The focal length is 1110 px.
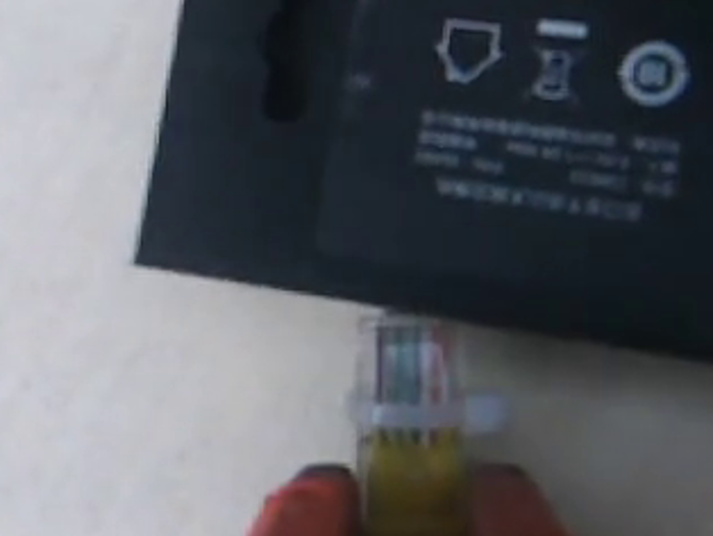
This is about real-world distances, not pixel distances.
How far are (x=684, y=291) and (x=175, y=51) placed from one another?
0.185 ft

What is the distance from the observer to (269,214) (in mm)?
111

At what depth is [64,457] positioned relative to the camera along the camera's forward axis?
0.463ft

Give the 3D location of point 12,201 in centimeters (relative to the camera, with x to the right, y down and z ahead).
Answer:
(-4.4, -0.9, 14.6)

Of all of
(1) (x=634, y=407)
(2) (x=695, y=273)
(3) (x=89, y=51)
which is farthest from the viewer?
(3) (x=89, y=51)

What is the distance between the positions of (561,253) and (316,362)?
41mm

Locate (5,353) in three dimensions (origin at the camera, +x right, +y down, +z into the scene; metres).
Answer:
(-0.044, 0.011, 0.144)

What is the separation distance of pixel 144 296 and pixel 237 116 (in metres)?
0.036

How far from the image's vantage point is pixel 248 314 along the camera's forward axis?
13.7 cm

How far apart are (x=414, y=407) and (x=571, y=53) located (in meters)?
0.037

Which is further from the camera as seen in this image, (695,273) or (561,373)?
(561,373)

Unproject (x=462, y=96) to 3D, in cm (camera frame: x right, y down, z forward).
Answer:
(1.0, -1.6, 10.6)

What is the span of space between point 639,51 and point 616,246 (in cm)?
1.8

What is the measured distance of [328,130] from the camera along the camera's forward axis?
110 millimetres

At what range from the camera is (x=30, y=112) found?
0.146 meters

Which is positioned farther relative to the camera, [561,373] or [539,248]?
[561,373]

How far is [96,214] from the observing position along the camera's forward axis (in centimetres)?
14.3

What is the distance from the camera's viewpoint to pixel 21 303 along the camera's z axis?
0.144 meters

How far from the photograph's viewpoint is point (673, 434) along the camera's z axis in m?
0.123

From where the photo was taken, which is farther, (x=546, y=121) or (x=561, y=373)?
(x=561, y=373)

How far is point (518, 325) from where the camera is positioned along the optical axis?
0.104 metres

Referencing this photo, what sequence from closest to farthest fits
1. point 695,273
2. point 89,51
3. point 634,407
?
1. point 695,273
2. point 634,407
3. point 89,51
